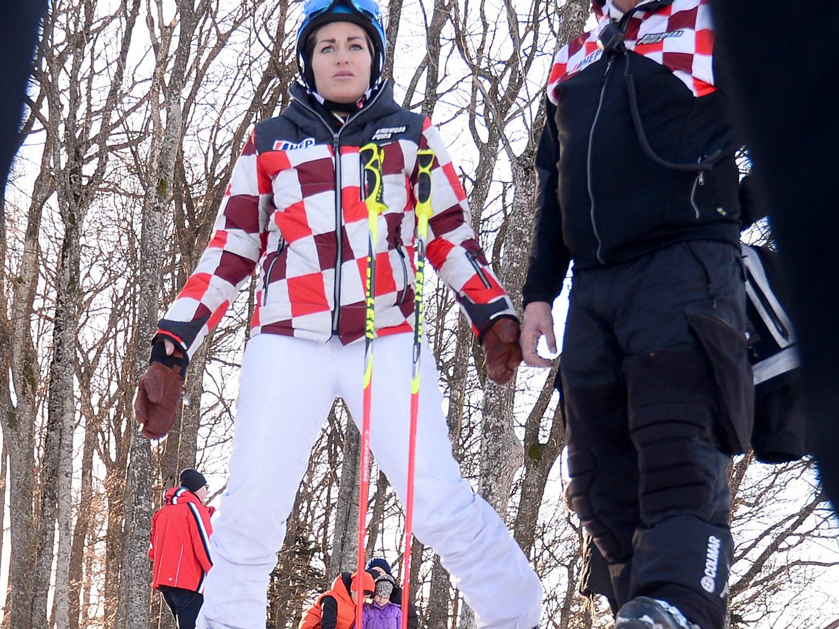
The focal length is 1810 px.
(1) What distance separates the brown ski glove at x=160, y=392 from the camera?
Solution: 482 centimeters
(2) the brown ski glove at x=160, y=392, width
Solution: 12 centimeters
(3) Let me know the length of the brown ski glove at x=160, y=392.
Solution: 25 centimeters
